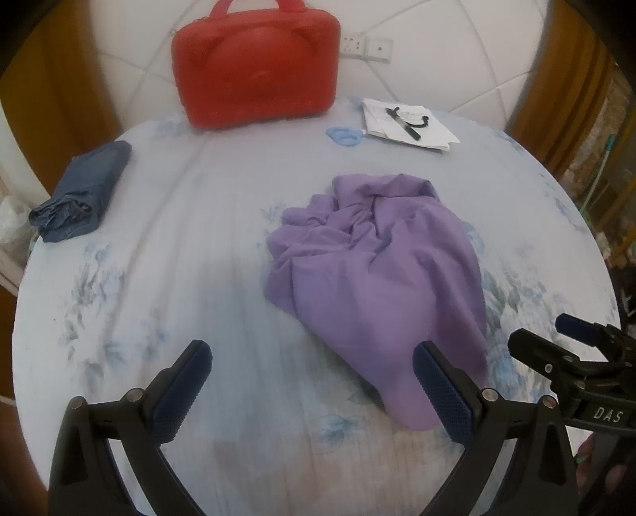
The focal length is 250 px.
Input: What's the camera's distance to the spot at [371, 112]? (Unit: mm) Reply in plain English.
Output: From where the picture was taken, the spot at [371, 112] is about 442 mm away.
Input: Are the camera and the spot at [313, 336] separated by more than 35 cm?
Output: No
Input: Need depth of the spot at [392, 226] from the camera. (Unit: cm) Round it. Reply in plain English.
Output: The z-distance from the camera to the spot at [392, 226] is 25 cm.
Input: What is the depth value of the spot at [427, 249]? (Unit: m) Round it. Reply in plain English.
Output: From where the picture was taken, the spot at [427, 249] is about 0.22 m away.
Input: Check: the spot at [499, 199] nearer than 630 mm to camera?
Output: Yes
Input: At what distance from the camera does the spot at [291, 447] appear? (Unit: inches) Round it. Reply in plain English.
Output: The distance from the camera to the spot at [291, 447] is 7 in.
